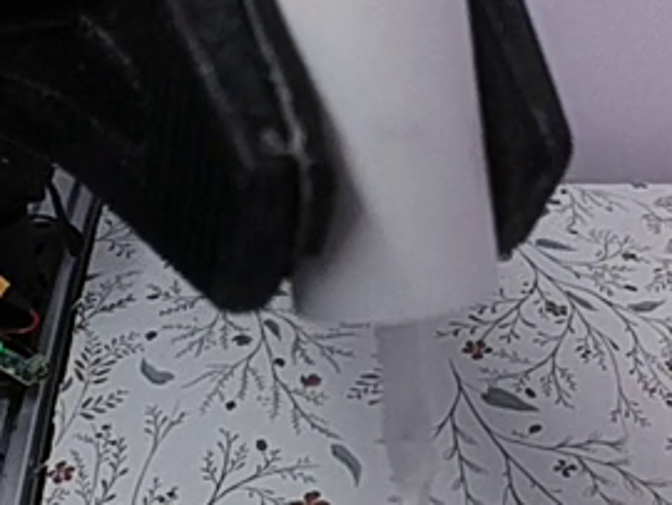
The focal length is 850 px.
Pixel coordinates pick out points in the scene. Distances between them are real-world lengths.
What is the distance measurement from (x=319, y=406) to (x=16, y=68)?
0.385m

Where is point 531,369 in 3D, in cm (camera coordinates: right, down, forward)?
(11.6, 6.9, 49.0)

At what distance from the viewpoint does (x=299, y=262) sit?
0.193 feet

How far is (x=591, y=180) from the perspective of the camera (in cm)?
80.4

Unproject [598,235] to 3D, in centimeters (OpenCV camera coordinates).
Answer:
(20.5, -1.5, 64.4)

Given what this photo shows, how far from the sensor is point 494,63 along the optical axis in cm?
6.4

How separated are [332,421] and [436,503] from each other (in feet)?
0.261

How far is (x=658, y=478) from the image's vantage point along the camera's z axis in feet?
1.339

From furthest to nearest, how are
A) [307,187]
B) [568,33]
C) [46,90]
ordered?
[568,33], [46,90], [307,187]

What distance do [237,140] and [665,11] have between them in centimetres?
77.0

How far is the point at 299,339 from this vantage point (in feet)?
1.677

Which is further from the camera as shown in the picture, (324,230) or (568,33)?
(568,33)

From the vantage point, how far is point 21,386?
459 mm

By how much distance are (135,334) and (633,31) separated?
0.517 metres

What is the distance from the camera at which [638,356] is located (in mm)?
501

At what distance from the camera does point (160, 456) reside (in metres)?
0.420

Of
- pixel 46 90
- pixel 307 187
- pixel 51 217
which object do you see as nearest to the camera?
pixel 307 187

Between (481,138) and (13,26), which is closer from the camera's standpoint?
(481,138)

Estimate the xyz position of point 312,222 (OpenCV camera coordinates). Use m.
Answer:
(-0.002, -0.002, 0.055)

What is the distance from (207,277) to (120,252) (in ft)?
1.829

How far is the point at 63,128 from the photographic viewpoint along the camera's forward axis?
0.081 m

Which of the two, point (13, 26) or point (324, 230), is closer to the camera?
point (324, 230)
